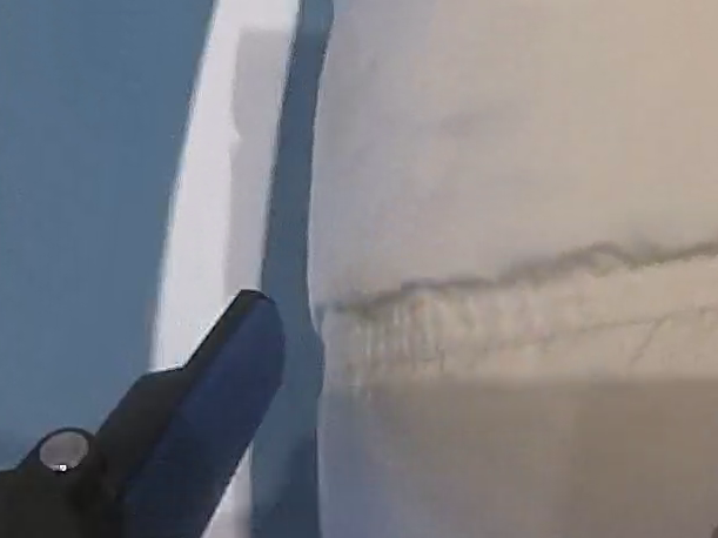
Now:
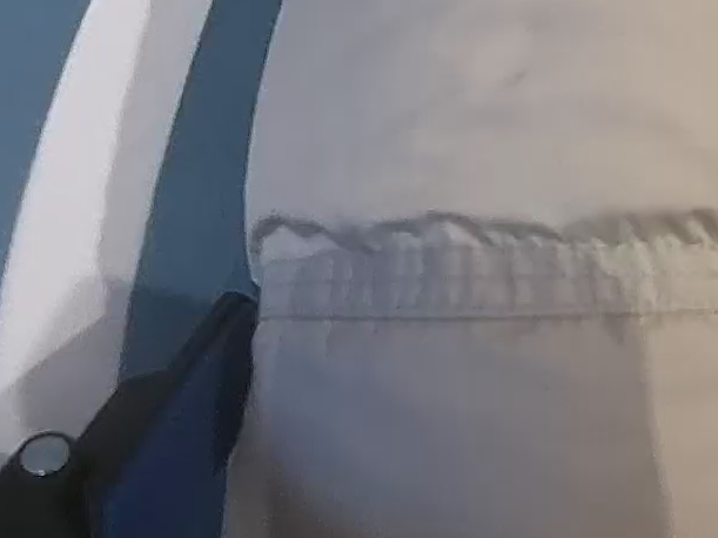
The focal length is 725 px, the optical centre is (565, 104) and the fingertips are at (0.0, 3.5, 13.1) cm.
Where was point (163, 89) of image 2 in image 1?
[252, 233]
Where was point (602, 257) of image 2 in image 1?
[531, 295]
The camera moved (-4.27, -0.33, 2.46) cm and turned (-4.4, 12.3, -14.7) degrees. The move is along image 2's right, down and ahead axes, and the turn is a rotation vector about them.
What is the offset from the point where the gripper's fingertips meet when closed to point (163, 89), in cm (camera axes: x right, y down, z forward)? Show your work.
Match in image 1: (252, 233)
Lens distortion: significant, but it mostly cancels in the depth
With the camera's turn undone = (252, 233) rotated by (4.4, -12.3, 14.7) degrees = (30, 75)
Disparity in x = 30 - 163 = -133 px
Pixels from centre = 30 - 565 = -535 px
Depth = (focal length * move right - pixels from centre * move ahead) / disparity = (725 * (-4.27) - (-535) * 2.46) / (-133) = (-3095.75 - (-1316.1)) / (-133) = -1779.65 / (-133) = 13.4 cm
Right of the camera ~ -8.3 cm
Down from the camera ~ -0.3 cm
Offset = (right, down, depth) - fingertips = (-8.3, -0.3, 13.4) - (0.0, 3.5, 13.1) = (-8.3, -3.8, 0.3) cm
If I closed now, would that point be between the fingertips? no
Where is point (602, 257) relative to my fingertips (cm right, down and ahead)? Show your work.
Match in image 1: (531, 295)
Lens distortion: small
With the camera's turn undone = (531, 295) rotated by (4.4, -12.3, 14.7) degrees = (332, 208)
Disparity in x = 332 - 602 = -270 px
Pixels from centre = 332 - 565 = -233 px
Depth = (focal length * move right - pixels from centre * move ahead) / disparity = (725 * (-4.27) - (-233) * 2.46) / (-270) = (-3095.75 - (-573.18)) / (-270) = -2522.57 / (-270) = 9.3 cm
Right of the camera = (x - centre x) * depth / focal length = (602 - 565) * 9.3 / 725 = 0.5 cm
Down from the camera = (y - centre y) * depth / focal length = (257 - 104) * 9.3 / 725 = 2.0 cm
Offset = (right, down, depth) - fingertips = (0.5, 2.0, 9.3) - (0.0, 3.5, 13.1) = (0.5, -1.5, -3.8) cm
If I closed now, would that point be between the fingertips? no
